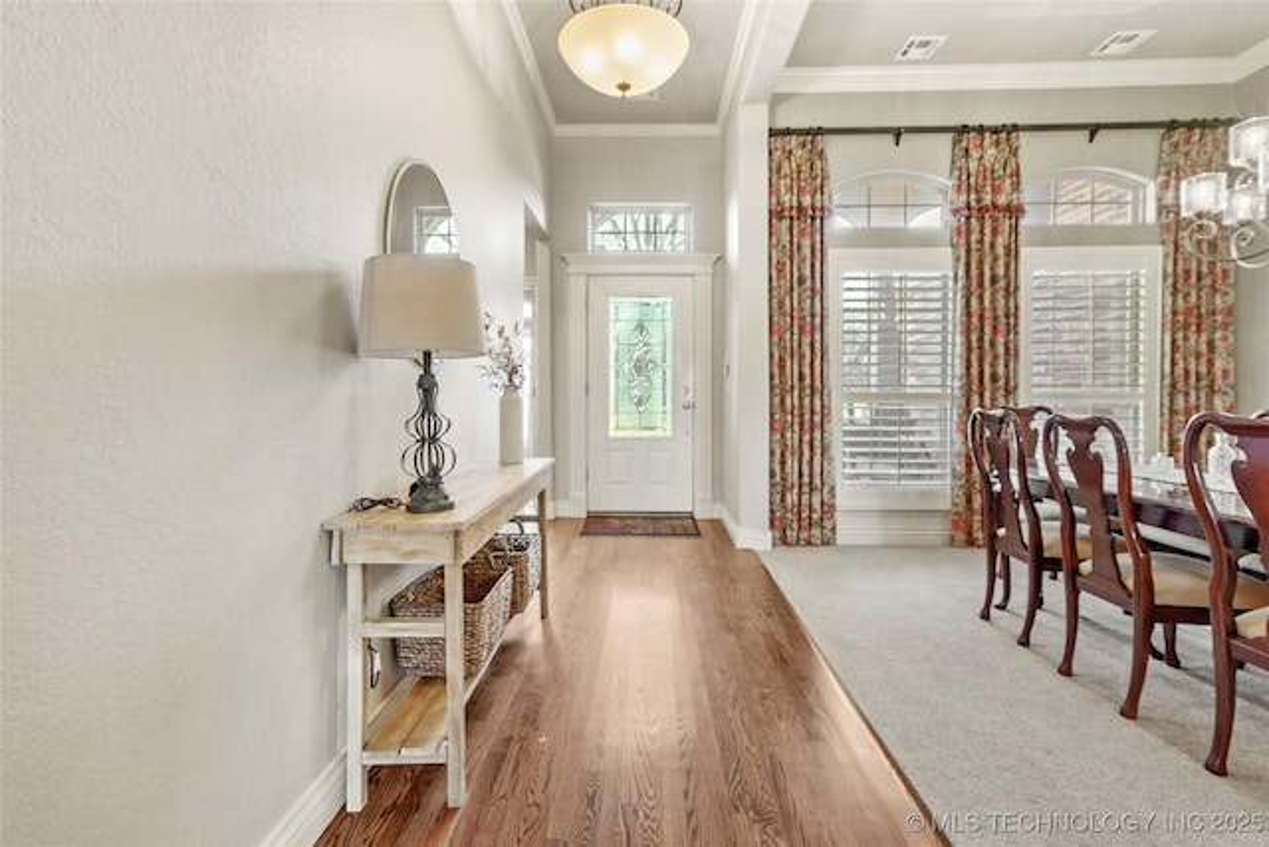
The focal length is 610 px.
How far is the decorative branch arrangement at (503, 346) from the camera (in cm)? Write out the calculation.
Opposite edges: (497, 319), (497, 389)
True size ≈ 35.0 cm
Size in pixels = 389 - 319 = 70 px
Distance = focal length × true size / size in pixels = 610 × 35.0 / 70 = 305.0 cm
